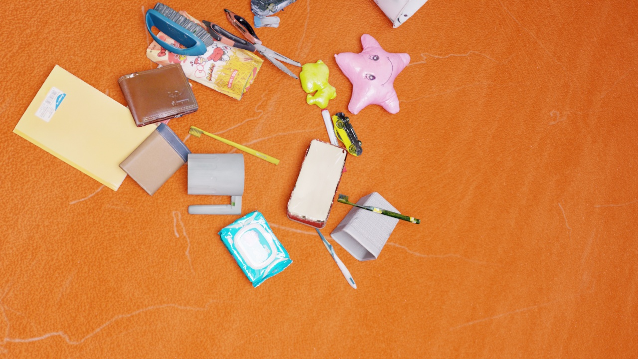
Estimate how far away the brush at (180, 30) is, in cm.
87.6
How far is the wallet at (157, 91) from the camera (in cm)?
86.1
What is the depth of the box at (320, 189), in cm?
92.4
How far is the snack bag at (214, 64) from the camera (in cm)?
92.9
